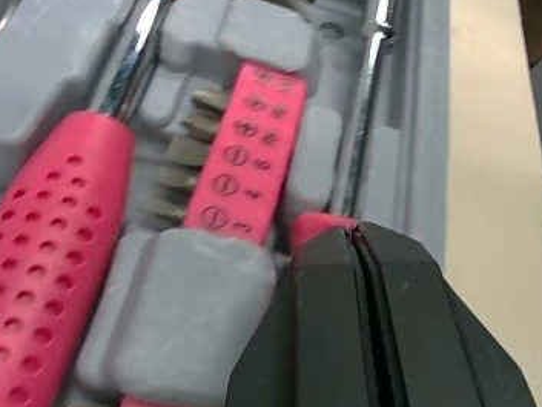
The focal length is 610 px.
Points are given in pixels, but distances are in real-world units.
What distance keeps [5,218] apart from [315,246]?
0.057 m

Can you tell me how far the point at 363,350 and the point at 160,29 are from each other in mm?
104

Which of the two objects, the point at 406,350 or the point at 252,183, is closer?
the point at 406,350

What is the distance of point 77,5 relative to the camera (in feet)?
0.458

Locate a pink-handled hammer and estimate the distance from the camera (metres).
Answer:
(0, 314), 0.096 metres

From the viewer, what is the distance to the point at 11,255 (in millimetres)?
102

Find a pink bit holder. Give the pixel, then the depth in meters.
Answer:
(238, 158), 0.122 meters

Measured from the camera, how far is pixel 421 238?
4.74 inches

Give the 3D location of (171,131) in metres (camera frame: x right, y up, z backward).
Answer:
(-0.021, 0.016, -0.131)

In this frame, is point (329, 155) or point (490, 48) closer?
point (329, 155)

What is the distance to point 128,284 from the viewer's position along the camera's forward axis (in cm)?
10.7

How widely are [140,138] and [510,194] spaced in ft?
0.306

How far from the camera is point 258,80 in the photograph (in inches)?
5.26

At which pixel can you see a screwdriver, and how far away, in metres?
[372,66], 0.146 metres

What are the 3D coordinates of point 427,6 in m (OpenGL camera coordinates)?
(0.043, 0.054, -0.162)

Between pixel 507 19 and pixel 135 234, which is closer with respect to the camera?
pixel 135 234

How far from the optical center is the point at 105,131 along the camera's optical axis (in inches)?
4.69

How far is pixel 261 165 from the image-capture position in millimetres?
122

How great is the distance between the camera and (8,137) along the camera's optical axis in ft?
0.387

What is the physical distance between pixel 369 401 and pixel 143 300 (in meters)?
0.053
